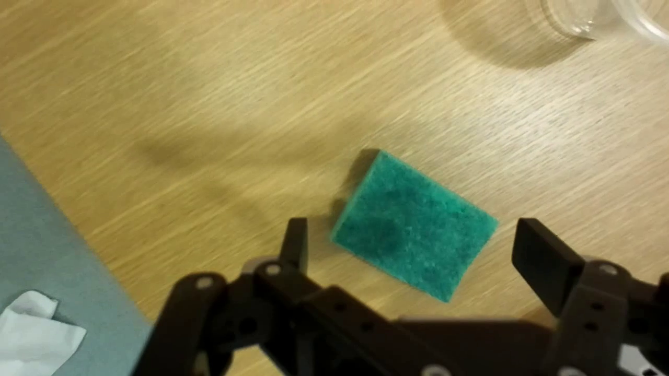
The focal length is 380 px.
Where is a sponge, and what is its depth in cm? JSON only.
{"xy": [415, 227], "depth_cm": 22.7}
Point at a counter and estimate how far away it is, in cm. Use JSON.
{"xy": [219, 79], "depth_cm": 22.2}
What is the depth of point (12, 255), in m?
0.504
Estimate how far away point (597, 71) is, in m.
0.230
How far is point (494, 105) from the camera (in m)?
0.232
